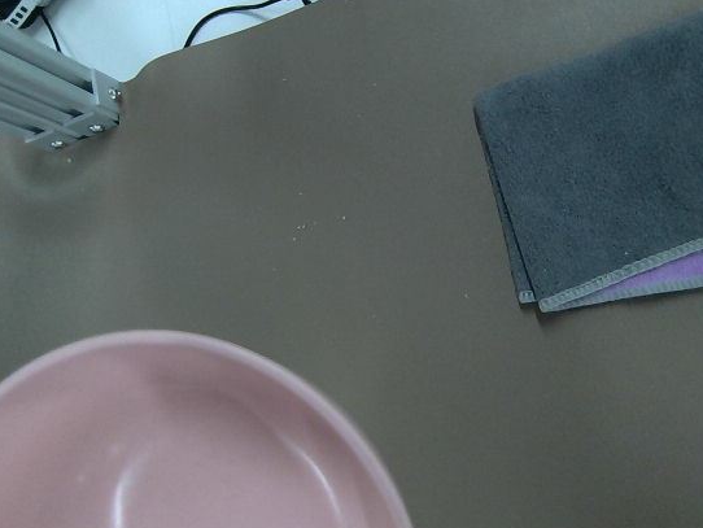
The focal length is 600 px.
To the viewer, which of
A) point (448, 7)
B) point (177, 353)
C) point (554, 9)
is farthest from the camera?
point (448, 7)

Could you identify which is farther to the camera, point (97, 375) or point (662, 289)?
point (662, 289)

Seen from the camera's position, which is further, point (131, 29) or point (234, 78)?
point (131, 29)

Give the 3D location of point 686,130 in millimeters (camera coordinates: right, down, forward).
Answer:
(160, -64, 281)

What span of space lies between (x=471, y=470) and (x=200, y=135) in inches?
10.27

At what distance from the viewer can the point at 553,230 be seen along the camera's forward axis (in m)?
0.298

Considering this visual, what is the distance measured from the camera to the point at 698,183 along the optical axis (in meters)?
0.278

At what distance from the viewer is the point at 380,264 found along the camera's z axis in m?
0.340

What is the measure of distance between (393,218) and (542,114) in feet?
0.315

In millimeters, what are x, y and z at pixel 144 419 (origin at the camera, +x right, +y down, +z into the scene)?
(-66, 50, 195)

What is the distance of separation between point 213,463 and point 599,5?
0.946ft

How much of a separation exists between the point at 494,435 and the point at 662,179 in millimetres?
151

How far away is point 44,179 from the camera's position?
0.433m

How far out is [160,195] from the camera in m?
0.397

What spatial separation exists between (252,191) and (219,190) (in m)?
0.023

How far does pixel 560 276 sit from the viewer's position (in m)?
0.293

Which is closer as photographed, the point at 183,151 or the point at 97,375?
the point at 97,375

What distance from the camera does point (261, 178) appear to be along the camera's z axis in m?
0.372

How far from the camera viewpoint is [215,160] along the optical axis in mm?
385

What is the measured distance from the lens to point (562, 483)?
29.4 centimetres

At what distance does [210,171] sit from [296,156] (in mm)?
60

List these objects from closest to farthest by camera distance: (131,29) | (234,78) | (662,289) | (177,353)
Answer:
1. (177,353)
2. (662,289)
3. (234,78)
4. (131,29)

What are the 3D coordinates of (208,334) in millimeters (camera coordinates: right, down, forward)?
(-89, 44, 375)
